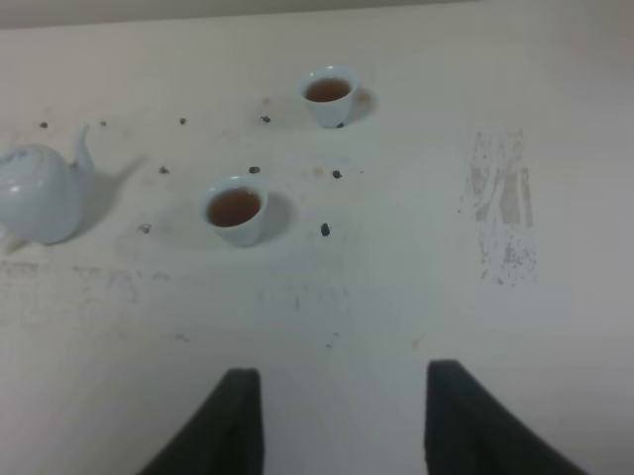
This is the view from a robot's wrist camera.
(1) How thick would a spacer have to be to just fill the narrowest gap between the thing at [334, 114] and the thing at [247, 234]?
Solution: 0.108 m
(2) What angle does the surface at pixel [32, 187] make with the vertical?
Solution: 7°
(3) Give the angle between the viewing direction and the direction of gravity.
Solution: 42°
